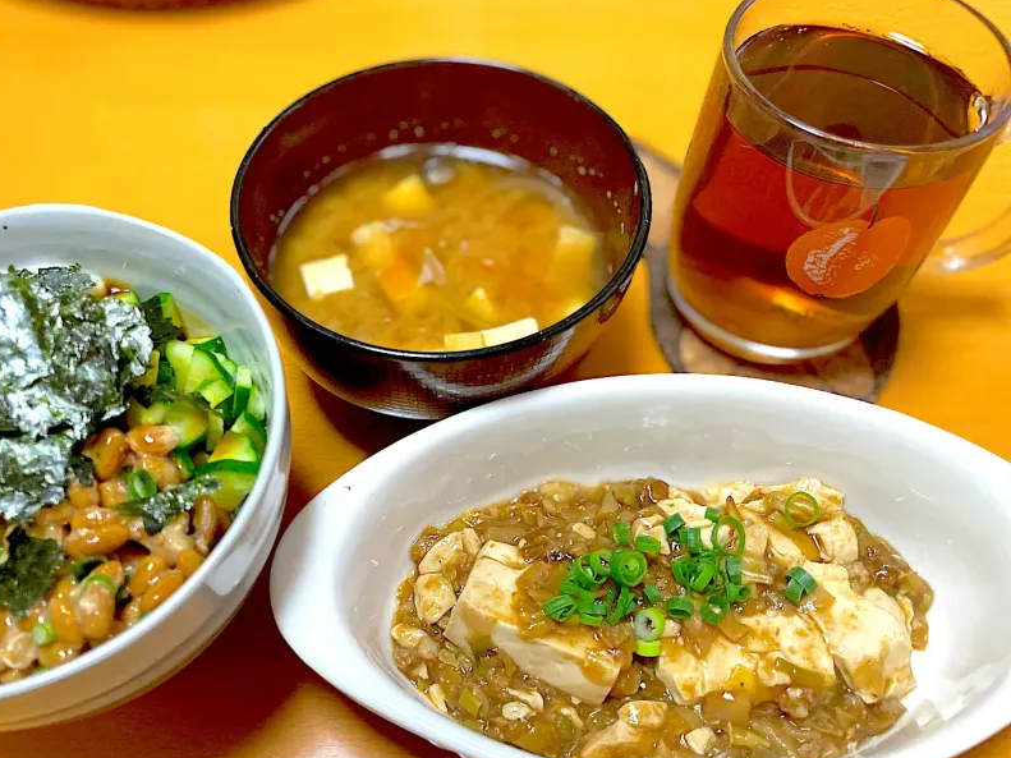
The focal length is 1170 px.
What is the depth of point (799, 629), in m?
0.27
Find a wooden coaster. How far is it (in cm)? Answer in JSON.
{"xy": [703, 358], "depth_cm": 33.6}
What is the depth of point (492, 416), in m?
0.28
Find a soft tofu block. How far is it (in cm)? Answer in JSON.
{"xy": [537, 652], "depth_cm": 26.5}
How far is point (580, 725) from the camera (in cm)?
26.6
